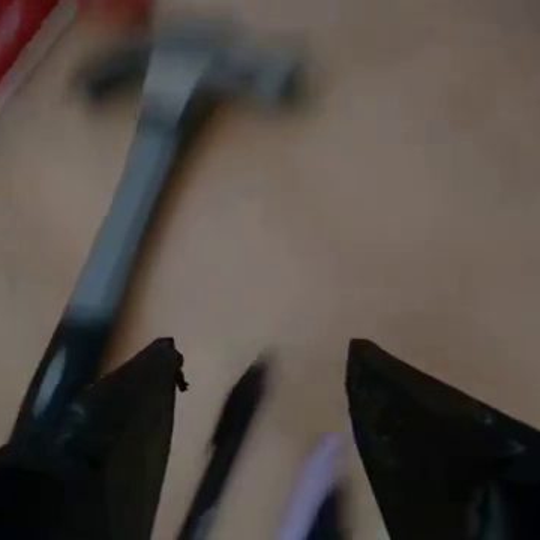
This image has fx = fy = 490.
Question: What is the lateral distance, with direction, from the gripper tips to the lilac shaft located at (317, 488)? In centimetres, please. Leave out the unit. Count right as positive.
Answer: 2.9

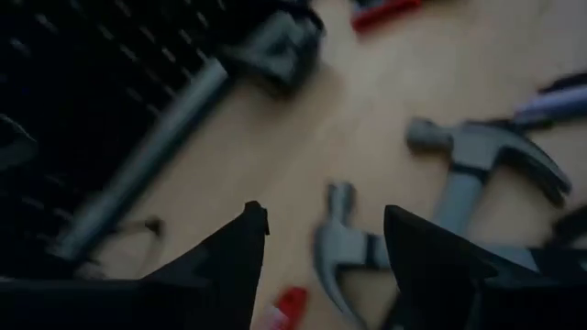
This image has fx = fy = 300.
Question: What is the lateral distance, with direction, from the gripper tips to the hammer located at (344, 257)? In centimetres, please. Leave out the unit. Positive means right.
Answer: 2.5

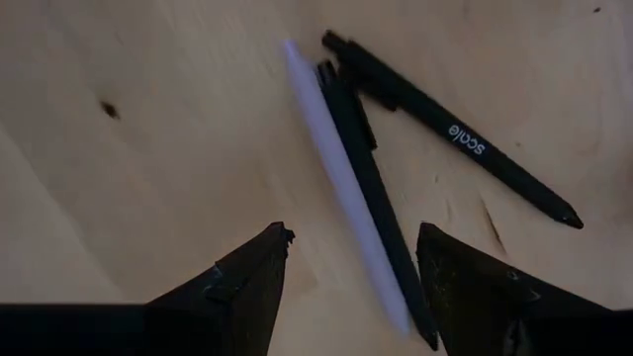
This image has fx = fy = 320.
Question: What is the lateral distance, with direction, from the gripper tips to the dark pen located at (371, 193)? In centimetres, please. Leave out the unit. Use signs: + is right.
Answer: 1.4

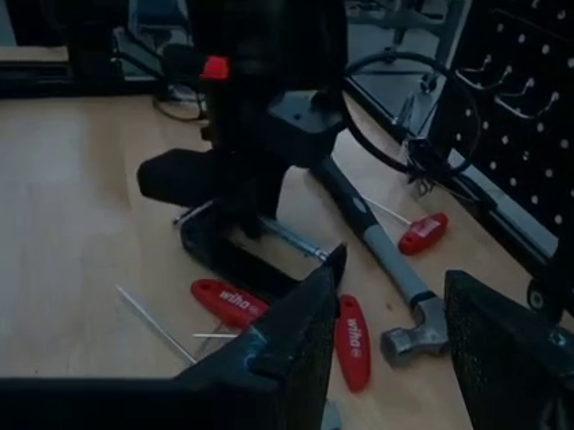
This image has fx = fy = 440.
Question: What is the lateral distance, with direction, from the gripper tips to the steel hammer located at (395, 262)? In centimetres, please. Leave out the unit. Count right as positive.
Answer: 3.3

